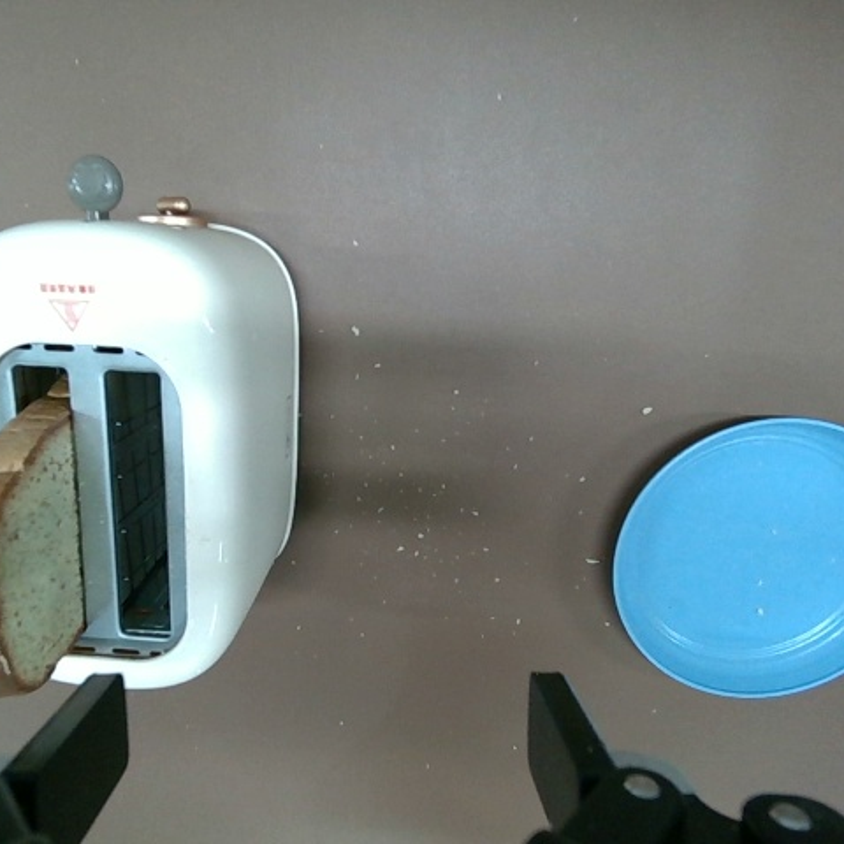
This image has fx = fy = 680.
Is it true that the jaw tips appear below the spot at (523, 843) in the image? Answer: No.
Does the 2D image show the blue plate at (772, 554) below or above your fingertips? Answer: In the 2D image, the blue plate at (772, 554) is above the fingertips.
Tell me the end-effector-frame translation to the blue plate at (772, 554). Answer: It's 27.9 cm to the right, 4.8 cm down and 28.9 cm forward in the gripper's frame.
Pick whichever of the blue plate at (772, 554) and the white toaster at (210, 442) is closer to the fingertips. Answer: That's the white toaster.
